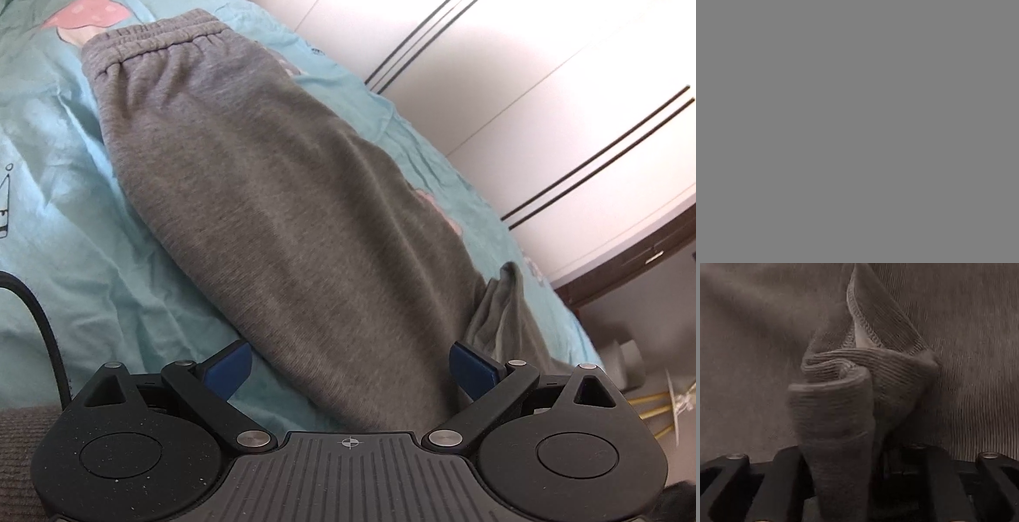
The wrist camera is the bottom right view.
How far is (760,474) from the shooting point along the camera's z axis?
0.283 feet

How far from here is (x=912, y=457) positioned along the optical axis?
0.099 metres

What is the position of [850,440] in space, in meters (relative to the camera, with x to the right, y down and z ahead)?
(-0.002, 0.012, 0.084)

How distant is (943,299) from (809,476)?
11.6 centimetres

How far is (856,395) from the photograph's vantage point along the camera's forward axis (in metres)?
0.080

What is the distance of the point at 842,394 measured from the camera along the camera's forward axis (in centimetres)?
7.9

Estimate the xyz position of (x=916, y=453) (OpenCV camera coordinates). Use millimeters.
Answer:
(17, 18, 97)

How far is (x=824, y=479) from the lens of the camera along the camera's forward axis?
0.088 meters

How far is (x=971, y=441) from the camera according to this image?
133 millimetres

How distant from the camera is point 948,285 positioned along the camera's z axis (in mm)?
166

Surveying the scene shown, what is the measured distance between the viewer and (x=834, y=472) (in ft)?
0.285

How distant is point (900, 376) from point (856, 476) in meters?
0.037

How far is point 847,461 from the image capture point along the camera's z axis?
0.086 meters

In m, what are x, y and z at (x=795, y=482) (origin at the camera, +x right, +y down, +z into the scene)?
(-0.015, 0.022, 0.079)
